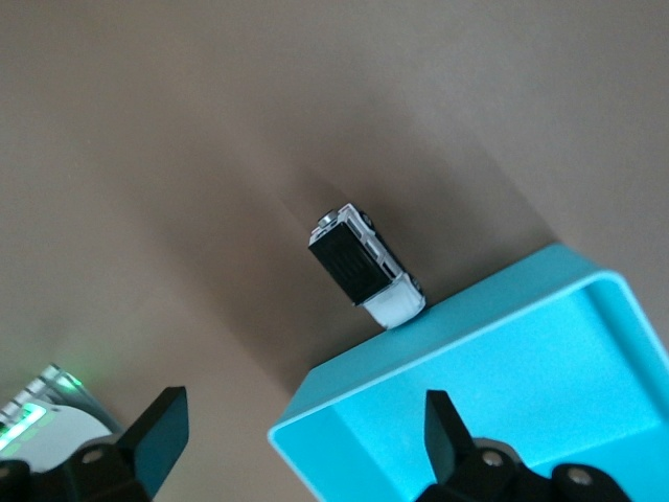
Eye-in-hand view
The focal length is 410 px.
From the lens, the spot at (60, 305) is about 51 centimetres away.
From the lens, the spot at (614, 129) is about 33 centimetres away.
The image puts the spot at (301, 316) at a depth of 44 centimetres.
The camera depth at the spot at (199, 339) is 48 centimetres.
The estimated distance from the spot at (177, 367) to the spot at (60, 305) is 17 centimetres.
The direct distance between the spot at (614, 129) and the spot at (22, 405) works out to 77 centimetres.
